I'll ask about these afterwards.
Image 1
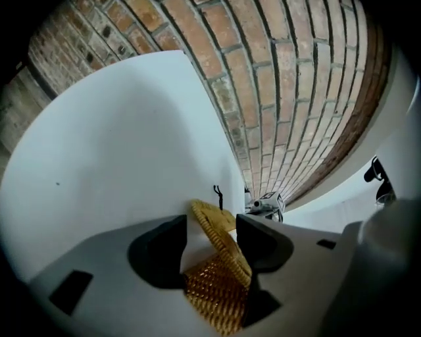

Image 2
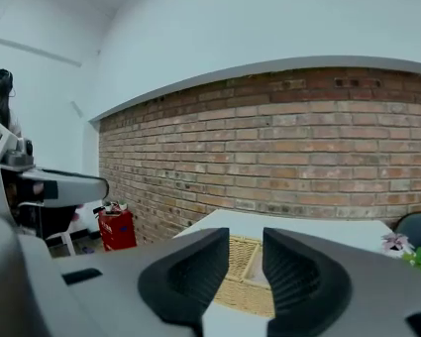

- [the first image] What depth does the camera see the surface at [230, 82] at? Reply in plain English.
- About 7.9 in.
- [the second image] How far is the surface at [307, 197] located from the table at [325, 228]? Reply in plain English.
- Approximately 5.9 in.
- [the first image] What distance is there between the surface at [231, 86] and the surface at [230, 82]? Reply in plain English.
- Estimated: 0.4 in.
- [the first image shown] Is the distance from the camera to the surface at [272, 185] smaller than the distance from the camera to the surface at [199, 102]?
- No.
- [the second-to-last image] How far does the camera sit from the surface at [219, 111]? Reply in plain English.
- Estimated at 10.8 in.
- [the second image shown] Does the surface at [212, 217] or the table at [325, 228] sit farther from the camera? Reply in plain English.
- It would be the surface at [212, 217].
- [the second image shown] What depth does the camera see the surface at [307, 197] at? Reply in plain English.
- Approximately 21.6 in.
